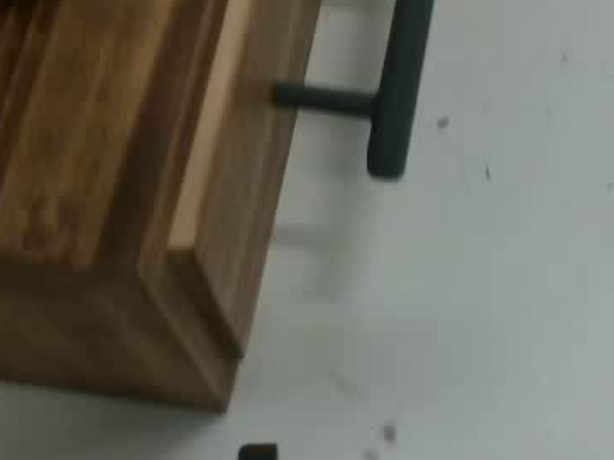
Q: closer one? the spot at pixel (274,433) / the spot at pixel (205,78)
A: spot at pixel (205,78)
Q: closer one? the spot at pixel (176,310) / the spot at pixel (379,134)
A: spot at pixel (176,310)
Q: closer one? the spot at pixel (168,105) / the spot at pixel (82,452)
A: spot at pixel (168,105)
